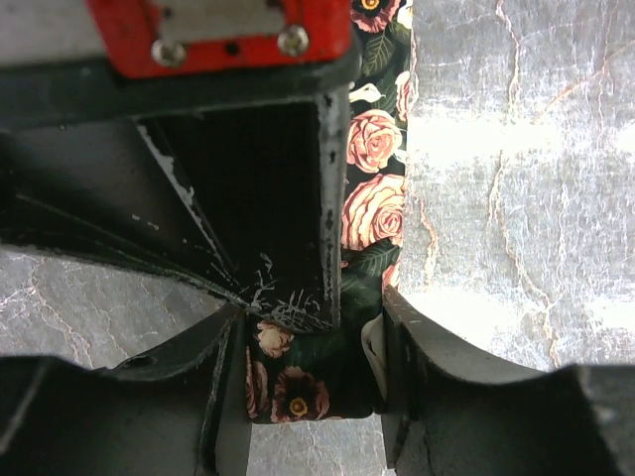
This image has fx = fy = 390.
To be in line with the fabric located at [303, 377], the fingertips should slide 0.4 cm left.
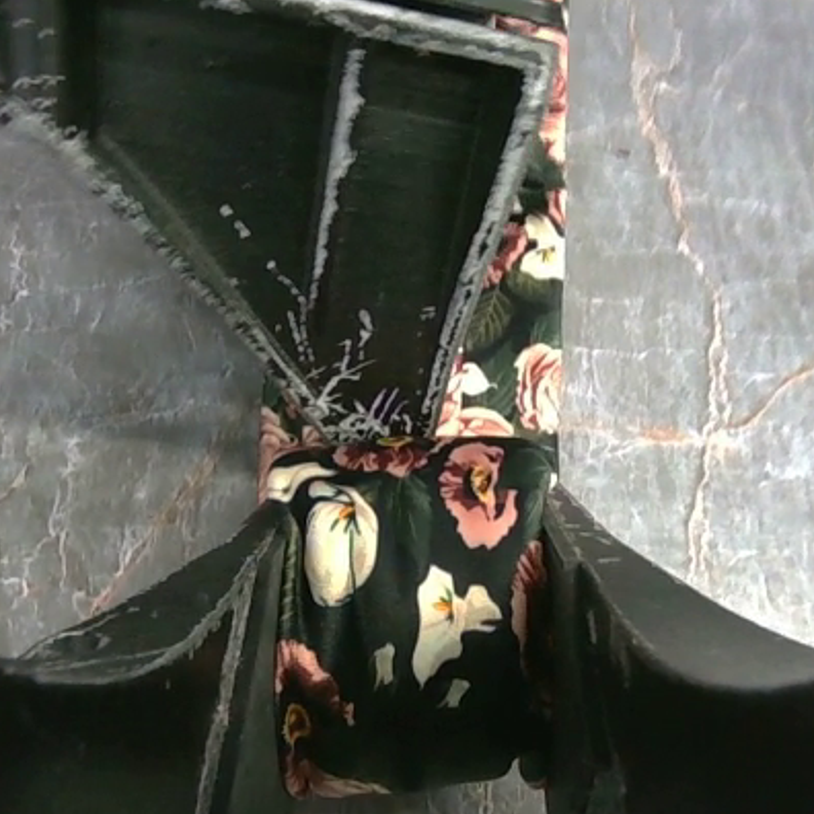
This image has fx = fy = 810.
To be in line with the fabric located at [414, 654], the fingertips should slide 0.1 cm left.
